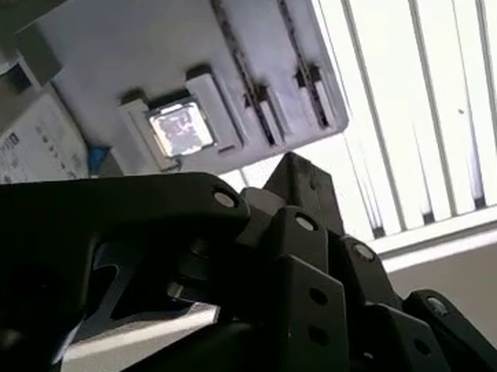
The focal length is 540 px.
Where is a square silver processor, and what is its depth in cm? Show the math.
Pixel: (181, 129)
Endpoints: (156, 140), (204, 119)
Size in the image = √((204 − 156)² + (140 − 119)²) = 52 px
True size ≈ 3.5 cm
Distance = focal length × true size ÷ size in the image = 540 × 3.5 ÷ 52 = 36.3 cm
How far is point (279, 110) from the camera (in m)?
0.358
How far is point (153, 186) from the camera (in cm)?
10.5
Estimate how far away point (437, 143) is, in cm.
38.4
